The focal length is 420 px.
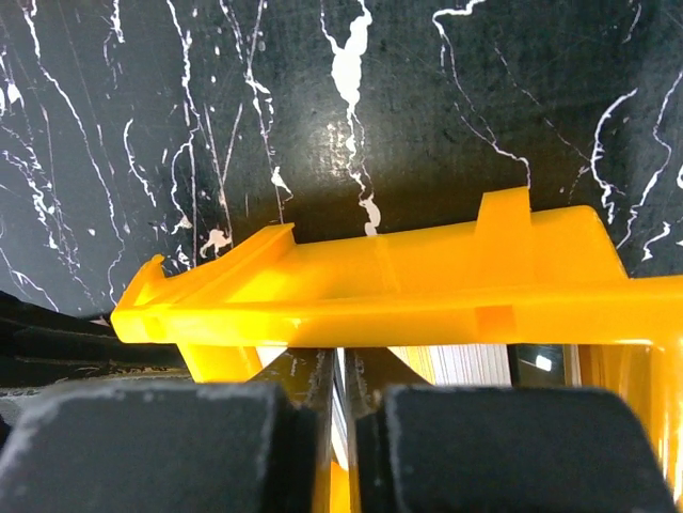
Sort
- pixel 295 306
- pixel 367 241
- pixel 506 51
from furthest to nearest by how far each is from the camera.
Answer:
pixel 367 241, pixel 506 51, pixel 295 306

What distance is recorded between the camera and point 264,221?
182 mm

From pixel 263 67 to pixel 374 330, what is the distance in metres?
0.113

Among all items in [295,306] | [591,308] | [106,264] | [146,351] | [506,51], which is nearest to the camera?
[591,308]

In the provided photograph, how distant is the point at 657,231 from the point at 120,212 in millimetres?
228

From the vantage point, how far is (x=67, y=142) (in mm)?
203

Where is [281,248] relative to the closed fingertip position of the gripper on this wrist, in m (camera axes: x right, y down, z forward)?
(-0.024, -0.024, 0.018)

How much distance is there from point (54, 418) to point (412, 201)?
0.136m

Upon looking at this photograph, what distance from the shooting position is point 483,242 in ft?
0.369

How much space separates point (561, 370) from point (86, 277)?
0.250 metres

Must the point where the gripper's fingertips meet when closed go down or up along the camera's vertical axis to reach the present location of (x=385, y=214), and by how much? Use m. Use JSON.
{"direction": "up", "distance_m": 0.037}

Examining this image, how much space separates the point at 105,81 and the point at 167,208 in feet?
0.196

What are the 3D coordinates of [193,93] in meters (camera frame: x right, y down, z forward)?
(-0.062, -0.068, 0.168)

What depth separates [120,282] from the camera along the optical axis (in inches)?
9.21

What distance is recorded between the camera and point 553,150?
13.2 centimetres

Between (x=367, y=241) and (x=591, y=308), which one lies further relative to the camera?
(x=367, y=241)

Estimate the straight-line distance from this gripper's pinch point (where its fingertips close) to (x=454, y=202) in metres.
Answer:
0.057

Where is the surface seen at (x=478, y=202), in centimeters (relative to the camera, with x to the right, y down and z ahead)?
(4.7, -2.1, 14.7)

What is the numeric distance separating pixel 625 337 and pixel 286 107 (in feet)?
0.430

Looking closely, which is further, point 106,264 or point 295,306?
point 106,264

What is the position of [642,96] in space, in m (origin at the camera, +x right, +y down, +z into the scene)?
(0.085, -0.047, 0.119)

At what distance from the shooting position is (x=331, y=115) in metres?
0.152

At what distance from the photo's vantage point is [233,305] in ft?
0.353

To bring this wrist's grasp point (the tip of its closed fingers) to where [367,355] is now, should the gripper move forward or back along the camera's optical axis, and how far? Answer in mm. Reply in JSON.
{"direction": "back", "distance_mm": 54}

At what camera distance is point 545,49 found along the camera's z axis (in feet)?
0.399

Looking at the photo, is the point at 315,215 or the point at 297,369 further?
the point at 315,215

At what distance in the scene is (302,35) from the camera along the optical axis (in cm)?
14.4
